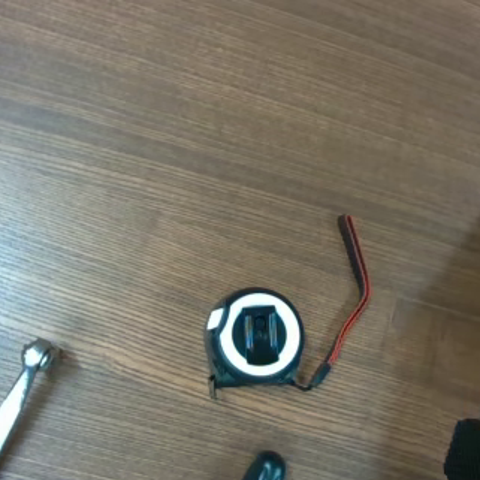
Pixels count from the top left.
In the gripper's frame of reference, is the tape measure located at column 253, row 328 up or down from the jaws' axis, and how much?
Shift 0.071 m down.
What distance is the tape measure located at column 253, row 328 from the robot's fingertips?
Distance is 0.168 m.
